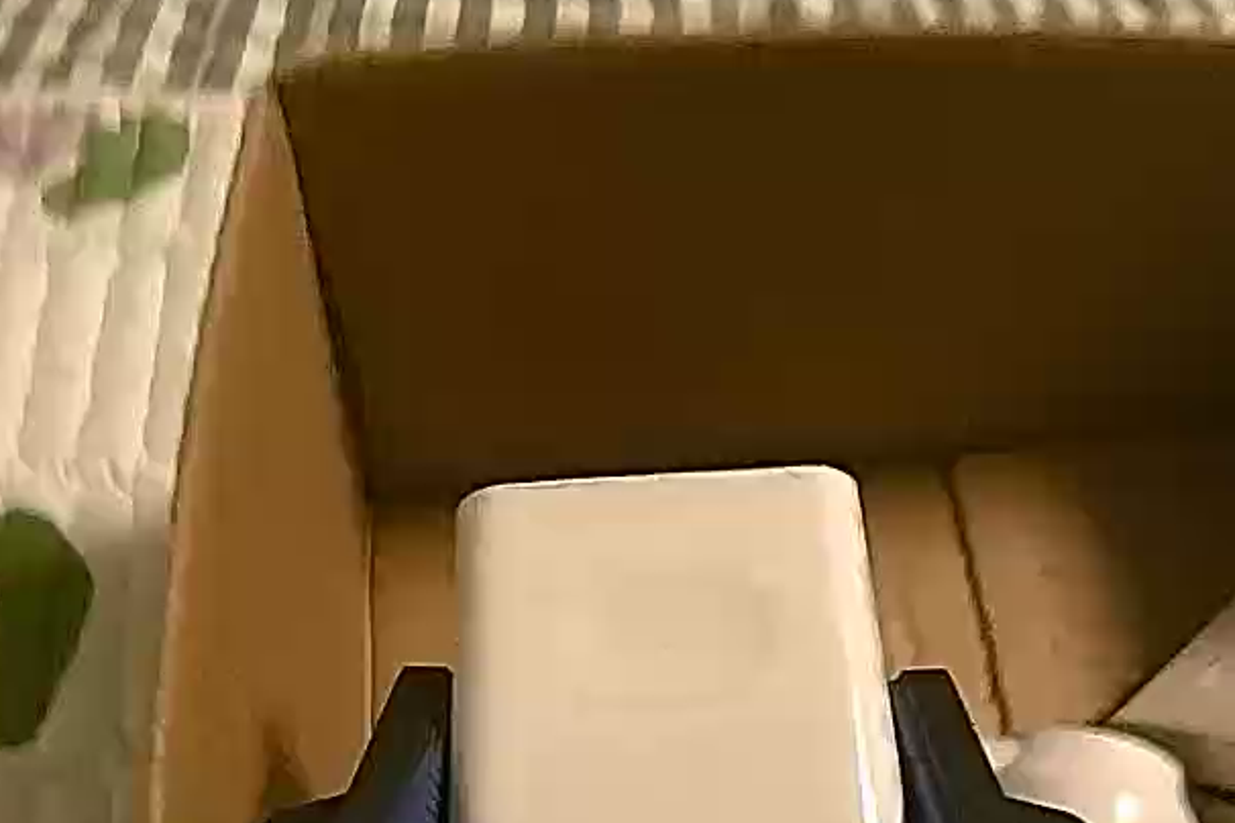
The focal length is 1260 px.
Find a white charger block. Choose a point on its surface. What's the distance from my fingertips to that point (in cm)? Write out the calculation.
Where the fingertips would meet: at (667, 713), depth ≈ 13.1 cm
White charger block: at (679, 760), depth ≈ 9.8 cm
Ahead = object depth − fingertip depth = 9.8 − 13.1 = -3.3 cm
Right of the fingertips ≈ 0.1 cm
Down from the fingertips ≈ -0.5 cm
Total distance = √(ahead² + right² + down²) = √((-3.3)² + 0.1² + (-0.5)²) = 3.3 cm
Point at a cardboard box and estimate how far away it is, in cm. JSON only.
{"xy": [1132, 328], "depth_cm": 23.4}
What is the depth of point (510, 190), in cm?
18.7
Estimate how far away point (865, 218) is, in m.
0.202
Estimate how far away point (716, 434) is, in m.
0.242
